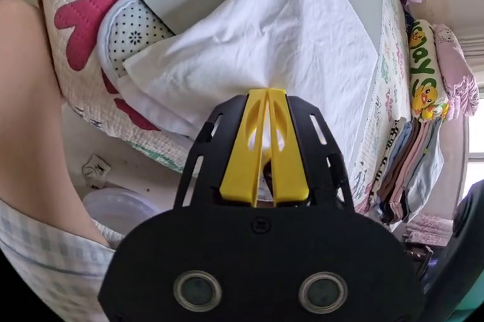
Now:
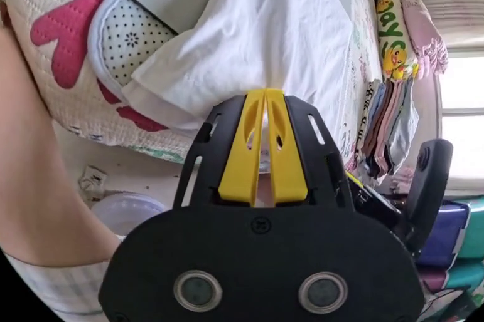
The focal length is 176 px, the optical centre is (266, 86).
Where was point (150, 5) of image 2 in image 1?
[158, 10]
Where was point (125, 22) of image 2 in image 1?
[132, 21]
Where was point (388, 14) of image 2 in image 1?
[420, 49]
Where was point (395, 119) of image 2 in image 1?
[418, 162]
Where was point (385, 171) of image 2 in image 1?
[400, 218]
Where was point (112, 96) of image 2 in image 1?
[111, 86]
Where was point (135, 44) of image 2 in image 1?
[138, 42]
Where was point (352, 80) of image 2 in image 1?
[375, 116]
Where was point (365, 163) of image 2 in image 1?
[378, 207]
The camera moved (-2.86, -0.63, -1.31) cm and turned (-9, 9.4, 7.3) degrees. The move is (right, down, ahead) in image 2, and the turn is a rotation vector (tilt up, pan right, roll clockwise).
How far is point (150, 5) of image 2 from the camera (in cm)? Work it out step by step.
Match in image 1: (158, 10)
Lens distortion: too large to triangulate
Depth by eye ≈ 10.7 cm
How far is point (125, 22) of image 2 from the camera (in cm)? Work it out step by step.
Match in image 1: (132, 21)
Lens distortion: too large to triangulate
Depth by eye ≈ 9.4 cm
